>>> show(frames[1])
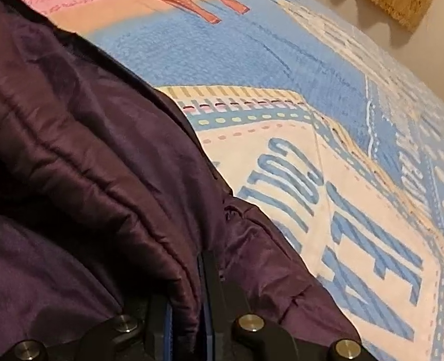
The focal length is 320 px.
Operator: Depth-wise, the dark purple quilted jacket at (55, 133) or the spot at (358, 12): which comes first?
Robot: The dark purple quilted jacket at (55, 133) is nearer the lens.
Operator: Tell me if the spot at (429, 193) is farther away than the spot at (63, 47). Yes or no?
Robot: Yes
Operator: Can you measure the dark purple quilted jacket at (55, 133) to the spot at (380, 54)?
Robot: About 91.3cm.
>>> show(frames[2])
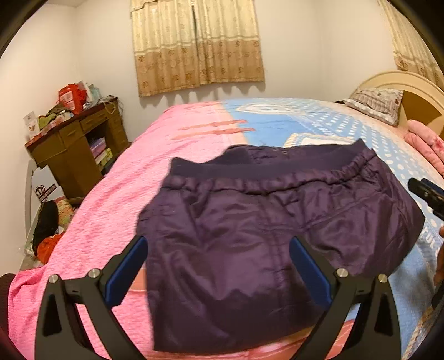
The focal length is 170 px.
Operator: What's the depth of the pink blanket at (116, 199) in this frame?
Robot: It's about 29.9cm away.
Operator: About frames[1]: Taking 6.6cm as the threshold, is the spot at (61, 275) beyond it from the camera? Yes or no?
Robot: Yes
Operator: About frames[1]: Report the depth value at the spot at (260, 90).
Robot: Estimated at 27.2cm.
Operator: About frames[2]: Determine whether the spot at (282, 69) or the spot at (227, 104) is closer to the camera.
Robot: The spot at (227, 104) is in front.
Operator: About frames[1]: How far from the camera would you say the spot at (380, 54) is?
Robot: The depth is 77.5cm.
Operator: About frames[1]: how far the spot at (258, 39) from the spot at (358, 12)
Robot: I'd say 154.7cm.
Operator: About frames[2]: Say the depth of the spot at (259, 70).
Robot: 163.9cm or so.
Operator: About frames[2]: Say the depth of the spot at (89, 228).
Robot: 24.5cm from the camera.
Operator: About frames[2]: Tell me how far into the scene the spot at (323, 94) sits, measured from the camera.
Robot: It's 181.7cm away.
